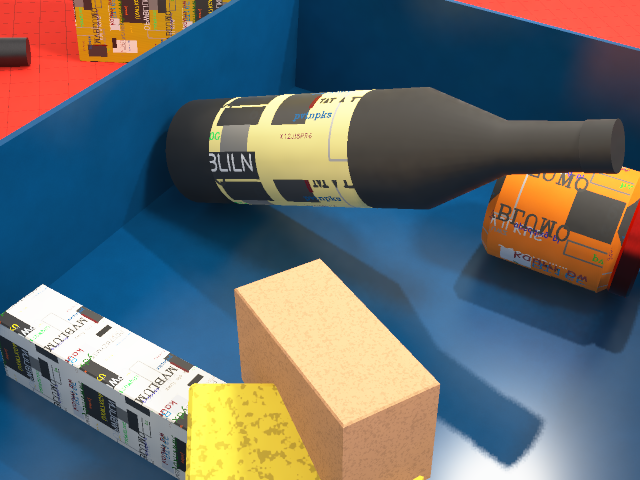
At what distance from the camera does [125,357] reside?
1.490 feet

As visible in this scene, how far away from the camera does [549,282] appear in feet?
1.957

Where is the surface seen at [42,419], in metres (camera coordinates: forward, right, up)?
(0.476, -0.154, -0.100)

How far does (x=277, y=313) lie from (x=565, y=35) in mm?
381

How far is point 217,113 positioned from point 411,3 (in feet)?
0.682

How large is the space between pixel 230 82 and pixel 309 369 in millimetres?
379

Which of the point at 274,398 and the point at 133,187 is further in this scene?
the point at 133,187

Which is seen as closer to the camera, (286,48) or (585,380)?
(585,380)

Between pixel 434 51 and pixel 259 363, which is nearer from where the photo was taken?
pixel 259 363

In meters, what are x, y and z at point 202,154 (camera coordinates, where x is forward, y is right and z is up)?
(0.584, -0.080, 0.058)

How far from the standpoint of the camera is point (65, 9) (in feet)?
2.953

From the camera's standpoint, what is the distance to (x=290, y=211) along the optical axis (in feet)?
2.107

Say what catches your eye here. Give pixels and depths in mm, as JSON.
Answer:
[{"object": "box", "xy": [338, 375], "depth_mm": 354}, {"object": "jar", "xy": [569, 227], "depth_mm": 545}]

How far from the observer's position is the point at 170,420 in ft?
1.390

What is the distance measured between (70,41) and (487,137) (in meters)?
0.509

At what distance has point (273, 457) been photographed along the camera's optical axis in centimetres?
37.7

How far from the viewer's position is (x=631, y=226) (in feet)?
1.758

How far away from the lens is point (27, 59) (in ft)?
2.576
